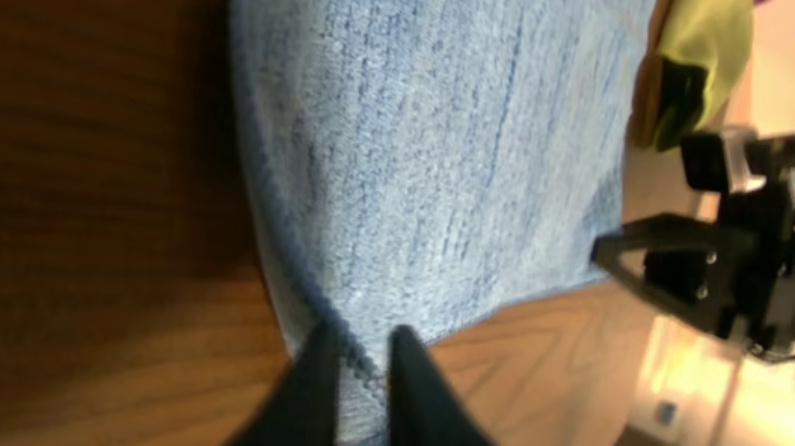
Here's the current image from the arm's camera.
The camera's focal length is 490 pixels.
Q: What would it take, sideways and vertically, for the arm to point at the cloth at 441,21? Roughly is fine. Answer in a sentence.
A: The horizontal and vertical correction to target the cloth at 441,21 is 24 mm to the right and 50 mm up.
Q: how far do the fingers have to go forward to get to the cloth at 441,21
Roughly is fine. Answer in a sentence.
A: Ignoring sideways offset, the cloth at 441,21 is ahead of the fingertips along the gripper's pointing direction by 77 mm.
